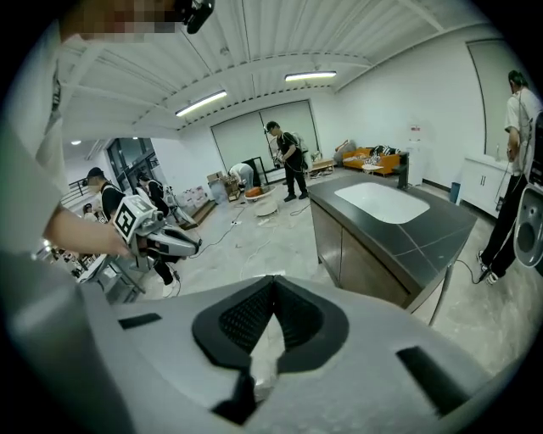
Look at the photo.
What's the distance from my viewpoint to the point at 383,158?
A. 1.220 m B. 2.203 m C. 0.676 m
B. 2.203 m
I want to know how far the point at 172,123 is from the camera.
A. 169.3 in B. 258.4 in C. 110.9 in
C. 110.9 in
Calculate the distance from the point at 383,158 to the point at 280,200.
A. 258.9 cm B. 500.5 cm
A. 258.9 cm
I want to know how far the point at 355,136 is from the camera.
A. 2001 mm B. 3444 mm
B. 3444 mm
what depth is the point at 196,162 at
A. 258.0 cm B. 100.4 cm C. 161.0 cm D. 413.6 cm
D. 413.6 cm
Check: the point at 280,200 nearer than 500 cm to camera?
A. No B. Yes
B. Yes
